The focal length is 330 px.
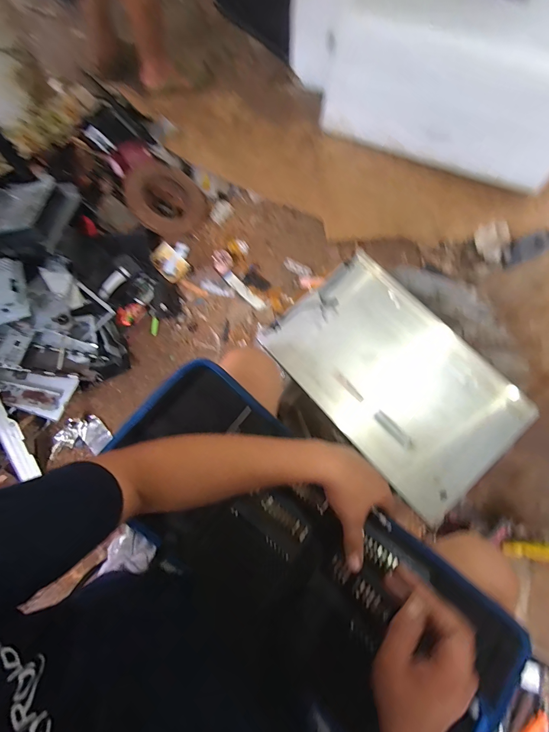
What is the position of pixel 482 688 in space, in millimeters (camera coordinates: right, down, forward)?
(224, 347, 352)

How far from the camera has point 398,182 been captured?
3.927 feet

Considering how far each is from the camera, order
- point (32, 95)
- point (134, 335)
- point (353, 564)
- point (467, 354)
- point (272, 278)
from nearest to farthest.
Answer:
1. point (353, 564)
2. point (467, 354)
3. point (134, 335)
4. point (272, 278)
5. point (32, 95)

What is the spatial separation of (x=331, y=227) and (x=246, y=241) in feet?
0.98

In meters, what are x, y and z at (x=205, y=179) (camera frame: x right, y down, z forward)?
(-0.250, -0.671, 1.175)

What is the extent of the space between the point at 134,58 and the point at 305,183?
0.87 m

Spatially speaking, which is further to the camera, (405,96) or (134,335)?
(405,96)

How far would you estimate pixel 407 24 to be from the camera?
1028 mm

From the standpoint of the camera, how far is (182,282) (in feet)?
3.51

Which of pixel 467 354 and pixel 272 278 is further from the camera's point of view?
pixel 272 278

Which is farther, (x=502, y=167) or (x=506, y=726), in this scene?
(x=502, y=167)

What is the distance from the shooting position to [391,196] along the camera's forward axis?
1.18m

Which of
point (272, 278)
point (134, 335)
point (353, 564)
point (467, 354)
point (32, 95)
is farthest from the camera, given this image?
point (32, 95)

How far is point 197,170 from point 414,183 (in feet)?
2.59

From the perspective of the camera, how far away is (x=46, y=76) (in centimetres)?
126.3

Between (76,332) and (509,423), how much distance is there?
1.03 m

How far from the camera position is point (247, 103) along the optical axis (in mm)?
1273

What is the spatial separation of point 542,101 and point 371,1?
621 mm

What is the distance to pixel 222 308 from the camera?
105.9 centimetres

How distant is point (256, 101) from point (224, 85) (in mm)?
142

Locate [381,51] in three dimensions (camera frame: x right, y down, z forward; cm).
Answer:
(34.7, -101.9, 106.0)

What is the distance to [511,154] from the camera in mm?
1124

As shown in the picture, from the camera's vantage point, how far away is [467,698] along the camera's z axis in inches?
10.14
